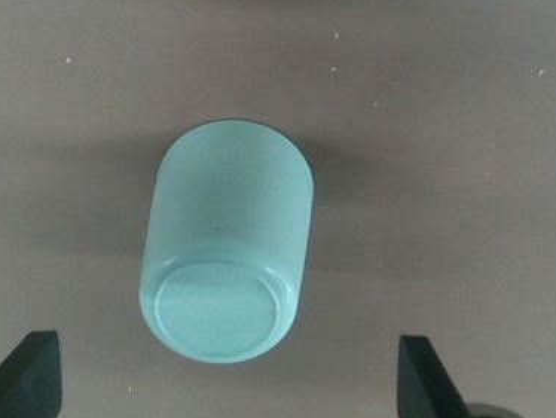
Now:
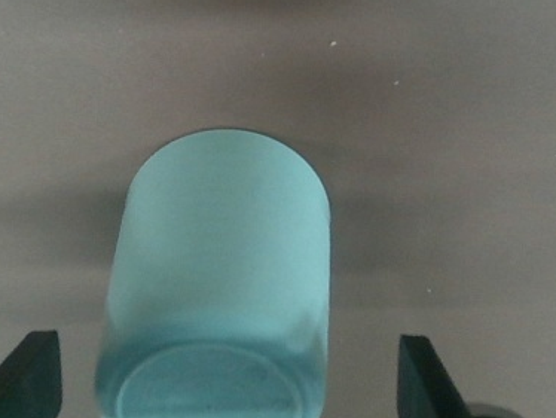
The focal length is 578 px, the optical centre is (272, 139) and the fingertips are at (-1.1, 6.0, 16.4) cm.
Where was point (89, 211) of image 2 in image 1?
[128, 174]
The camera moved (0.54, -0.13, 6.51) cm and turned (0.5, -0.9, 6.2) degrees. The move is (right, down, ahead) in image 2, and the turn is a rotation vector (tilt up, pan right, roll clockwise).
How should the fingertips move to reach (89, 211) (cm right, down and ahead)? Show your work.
Match in image 1: (128, 174)
Lens distortion: small
Without the rotation = (128, 174) rotated by (-0.5, 0.9, -6.2) degrees = (142, 194)
Disparity in x = 142 - 89 = 53 px
Pixels from centre = 142 - 272 = -130 px
Depth = (focal length × move right - pixels from centre × move ahead) / disparity = (578 × 0.54 - (-130) × 6.51) / 53 = (312.12 - (-846.3)) / 53 = 1158.42 / 53 = 21.9 cm
Right of the camera = (x - centre x) × depth / focal length = (89 - 272) × 21.9 / 578 = -6.9 cm
Down from the camera = (y - centre y) × depth / focal length = (211 - 139) × 21.9 / 578 = 2.7 cm
Offset = (right, down, depth) - fingertips = (-6.9, 2.7, 21.9) - (-1.1, 6.0, 16.4) = (-5.8, -3.3, 5.5) cm
Is that point where the fingertips would close? no
